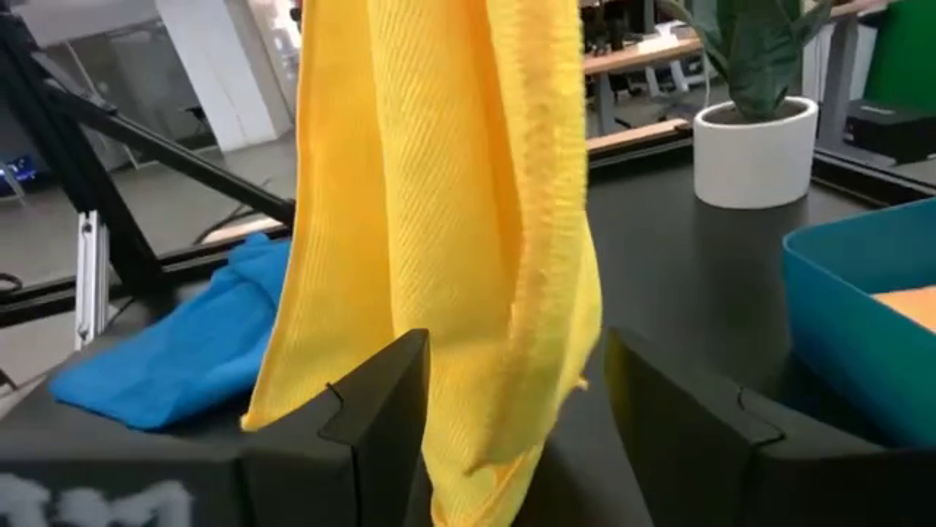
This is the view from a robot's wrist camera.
> How close are the fingertips to the hanging towel seen at x=440, y=192, distance-wise? Report lengths in millimetres. A rough figure will do.
around 42 mm
